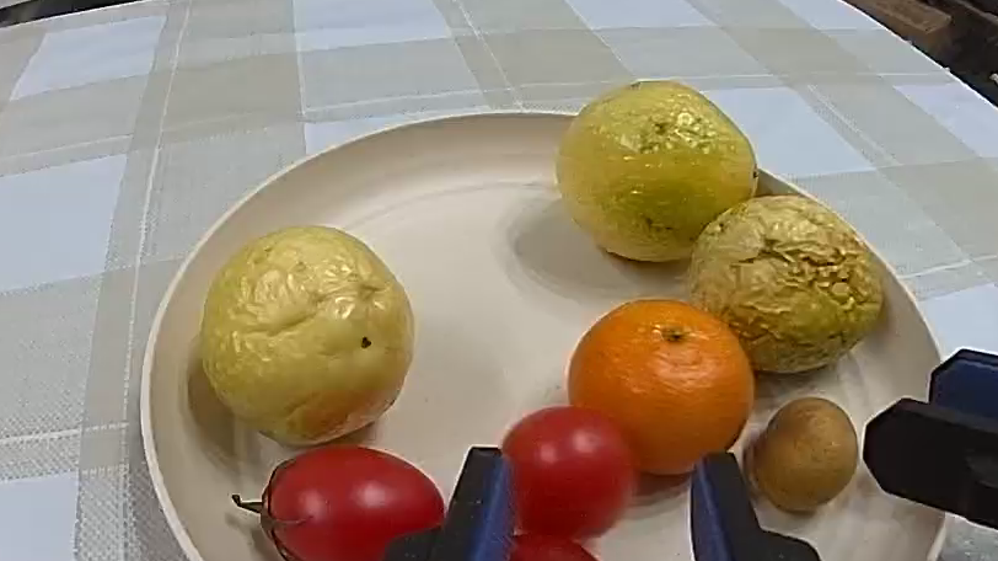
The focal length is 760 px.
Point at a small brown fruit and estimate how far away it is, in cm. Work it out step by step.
Pixel: (803, 452)
Edges: (769, 503), (842, 409)
Apparent span = sqrt((842 - 769)^2 + (503 - 409)^2) = 119 px
Real span: about 3.5 cm
Distance = focal length * real span / apparent span = 760 * 3.5 / 119 = 22.4 cm
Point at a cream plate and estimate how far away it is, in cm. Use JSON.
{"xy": [424, 192], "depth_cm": 30.7}
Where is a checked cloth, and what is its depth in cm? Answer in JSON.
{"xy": [44, 192], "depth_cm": 29.2}
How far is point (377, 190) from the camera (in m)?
0.295
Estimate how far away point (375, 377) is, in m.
0.194
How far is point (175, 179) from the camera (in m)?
0.314
